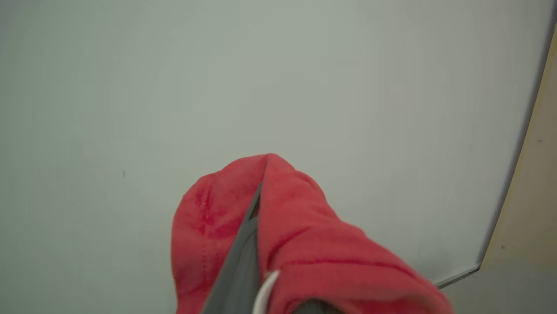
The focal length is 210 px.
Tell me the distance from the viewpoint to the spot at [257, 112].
41.5 centimetres
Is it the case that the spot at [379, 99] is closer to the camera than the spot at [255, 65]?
no
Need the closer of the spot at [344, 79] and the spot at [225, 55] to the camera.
the spot at [225, 55]
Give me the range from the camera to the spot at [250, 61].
38.0 centimetres
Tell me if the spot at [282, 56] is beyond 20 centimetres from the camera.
yes
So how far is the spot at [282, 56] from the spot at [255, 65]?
5.4 centimetres
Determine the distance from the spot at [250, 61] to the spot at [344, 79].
20.1 centimetres
